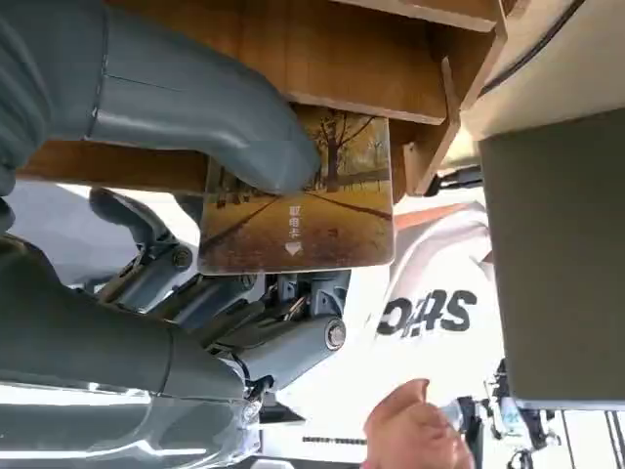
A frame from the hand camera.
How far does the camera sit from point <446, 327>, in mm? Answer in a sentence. Point <446, 327> sits 787 millimetres from the camera.
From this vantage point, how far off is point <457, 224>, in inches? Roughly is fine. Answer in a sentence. The depth of point <457, 224> is 29 inches.
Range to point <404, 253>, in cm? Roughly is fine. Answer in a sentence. The camera is separated from point <404, 253> by 70 centimetres.
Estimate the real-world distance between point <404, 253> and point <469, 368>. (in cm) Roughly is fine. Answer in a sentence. The real-world distance between point <404, 253> and point <469, 368> is approximately 31 centimetres.
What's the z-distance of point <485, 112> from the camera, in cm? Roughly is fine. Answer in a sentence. The camera sees point <485, 112> at a depth of 34 centimetres.
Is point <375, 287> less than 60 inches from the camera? Yes.
